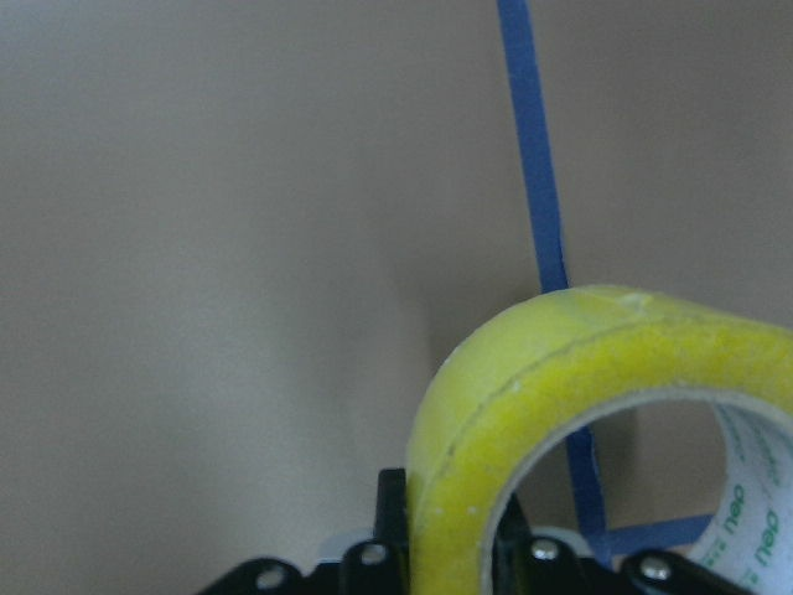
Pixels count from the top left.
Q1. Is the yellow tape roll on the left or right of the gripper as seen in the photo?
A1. Right

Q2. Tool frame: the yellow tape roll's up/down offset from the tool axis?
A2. Up: 0.048m

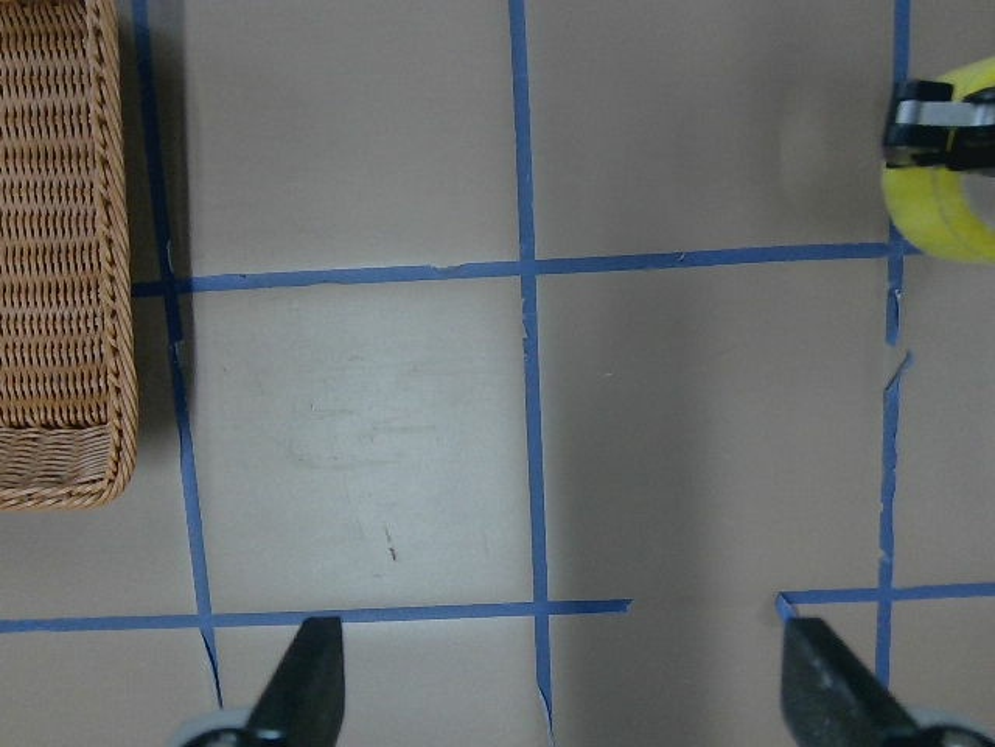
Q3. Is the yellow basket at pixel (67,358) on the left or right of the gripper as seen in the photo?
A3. Left

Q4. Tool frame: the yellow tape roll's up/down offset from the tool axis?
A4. Up: 0.125m

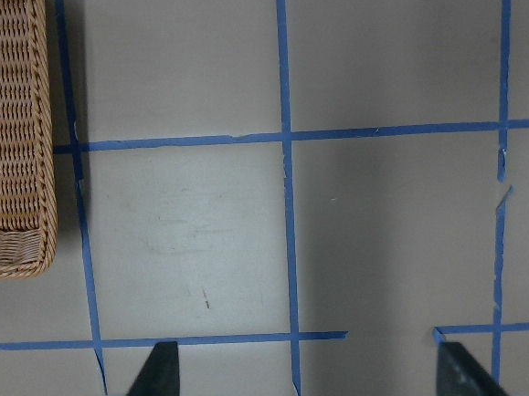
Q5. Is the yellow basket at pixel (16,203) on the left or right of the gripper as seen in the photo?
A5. Left

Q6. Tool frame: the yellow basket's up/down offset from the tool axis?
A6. Up: 0.021m

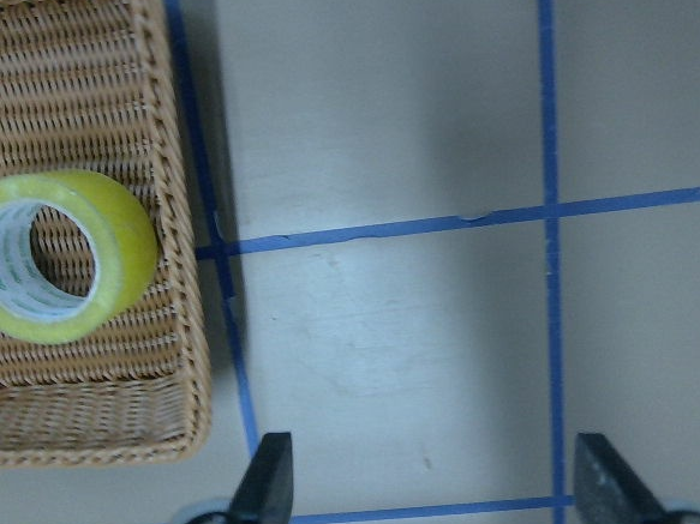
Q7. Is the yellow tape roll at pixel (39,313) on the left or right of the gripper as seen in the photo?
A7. Left

